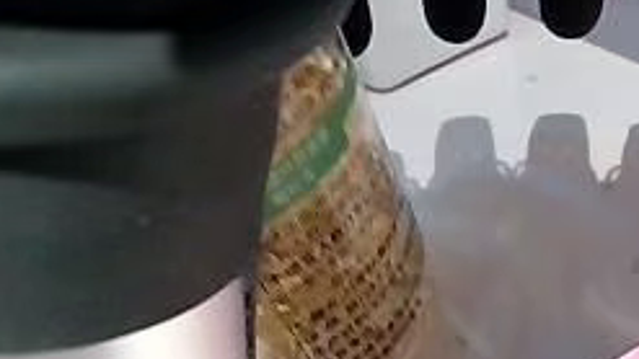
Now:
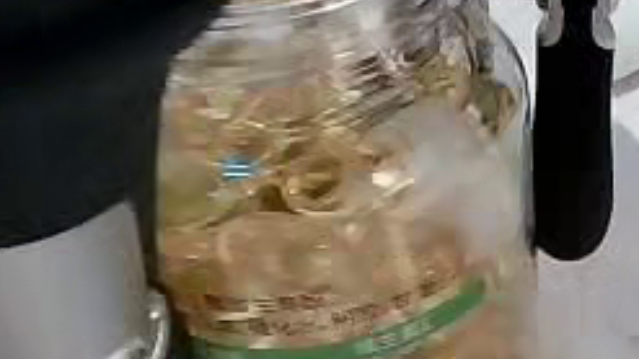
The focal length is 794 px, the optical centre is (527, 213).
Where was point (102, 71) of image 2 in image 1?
on the gripper
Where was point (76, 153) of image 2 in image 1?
on the gripper
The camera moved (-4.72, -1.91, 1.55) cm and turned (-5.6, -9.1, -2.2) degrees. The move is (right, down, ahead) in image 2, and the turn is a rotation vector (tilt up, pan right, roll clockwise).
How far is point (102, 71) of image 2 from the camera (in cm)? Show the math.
Match in image 1: it moves with the camera, so can't triangulate
Depth by eye ≈ 4.4 cm
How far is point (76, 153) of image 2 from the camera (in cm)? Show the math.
Match in image 1: it moves with the camera, so can't triangulate
Depth by eye ≈ 4.9 cm
